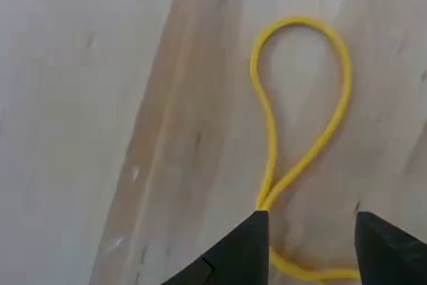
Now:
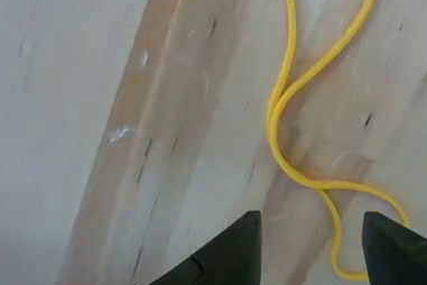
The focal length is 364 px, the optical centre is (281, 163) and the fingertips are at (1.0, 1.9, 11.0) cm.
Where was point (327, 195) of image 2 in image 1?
out of view
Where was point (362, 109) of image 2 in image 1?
[350, 198]
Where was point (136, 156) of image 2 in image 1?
[132, 262]
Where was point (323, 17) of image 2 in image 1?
[301, 121]
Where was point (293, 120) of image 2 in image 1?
[281, 215]
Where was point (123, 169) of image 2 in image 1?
[121, 275]
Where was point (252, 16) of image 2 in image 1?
[233, 129]
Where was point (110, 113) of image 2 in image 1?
[105, 225]
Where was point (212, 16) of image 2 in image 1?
[195, 132]
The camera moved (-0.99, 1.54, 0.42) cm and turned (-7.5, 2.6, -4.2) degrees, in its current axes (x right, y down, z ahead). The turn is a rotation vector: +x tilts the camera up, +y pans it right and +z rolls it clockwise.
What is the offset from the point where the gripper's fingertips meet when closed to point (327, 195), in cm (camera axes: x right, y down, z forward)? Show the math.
Same point in image 1: out of view, so can't triangulate
Depth by eye ≈ 13.6 cm
Right of the camera = (x − centre x) × depth / focal length = (327 − 281) × 13.6 / 364 = 1.7 cm
Down from the camera = (y − centre y) × depth / focal length = (195 − 163) × 13.6 / 364 = 1.2 cm
Offset = (right, down, depth) − fingertips = (1.7, 1.2, 13.6) − (1.0, 1.9, 11.0) = (0.7, -0.7, 2.6) cm
Between the fingers? no
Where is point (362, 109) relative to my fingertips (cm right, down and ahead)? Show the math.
Same point in image 1: (350, 198)
Lens distortion: small
Corrected for the turn = (350, 198) rotated by (7.5, -2.6, 4.2) degrees = (332, 154)
Shift in y = 154 − 109 = 45 px
Pixels from centre = 154 − 163 = -9 px
Depth = (focal length × move down − pixels from centre × move ahead) / shift = (364 × 1.54 − (-9) × 0.42) / 45 = (560.56 − (-3.78)) / 45 = 564.34 / 45 = 12.5 cm
Right of the camera = (x − centre x) × depth / focal length = (362 − 281) × 12.5 / 364 = 2.8 cm
Down from the camera = (y − centre y) × depth / focal length = (109 − 163) × 12.5 / 364 = -1.9 cm
Offset = (right, down, depth) − fingertips = (2.8, -1.9, 12.5) − (1.0, 1.9, 11.0) = (1.8, -3.8, 1.5) cm
Between the fingers? no
